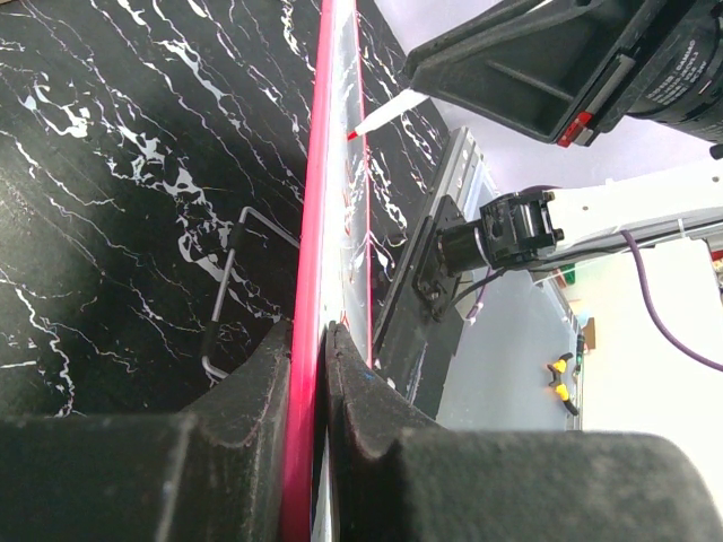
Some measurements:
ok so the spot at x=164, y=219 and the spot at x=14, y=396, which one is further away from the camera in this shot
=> The spot at x=164, y=219.
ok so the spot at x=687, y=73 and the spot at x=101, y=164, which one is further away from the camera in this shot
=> The spot at x=101, y=164.
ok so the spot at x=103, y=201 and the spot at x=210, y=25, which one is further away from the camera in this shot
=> The spot at x=210, y=25.
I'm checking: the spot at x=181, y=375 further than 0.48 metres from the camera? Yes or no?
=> No.
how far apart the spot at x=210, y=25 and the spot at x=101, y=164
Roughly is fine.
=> 0.19 metres.
